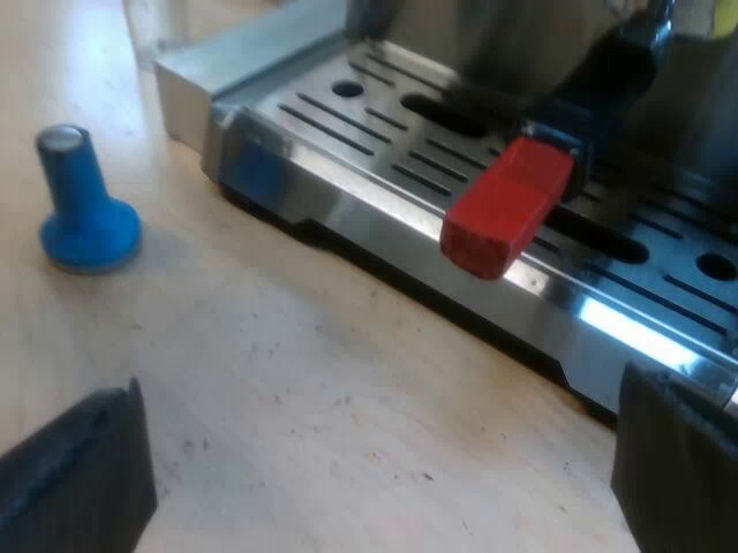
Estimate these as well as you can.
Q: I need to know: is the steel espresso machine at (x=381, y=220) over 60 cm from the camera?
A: no
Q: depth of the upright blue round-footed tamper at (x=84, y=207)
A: 35.5 cm
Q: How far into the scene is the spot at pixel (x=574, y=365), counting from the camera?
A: 31.6 cm
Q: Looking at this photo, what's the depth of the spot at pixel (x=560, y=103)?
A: 22.4 cm
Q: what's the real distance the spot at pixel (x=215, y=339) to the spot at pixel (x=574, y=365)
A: 17.2 cm
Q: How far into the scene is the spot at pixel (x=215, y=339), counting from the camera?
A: 34.9 cm
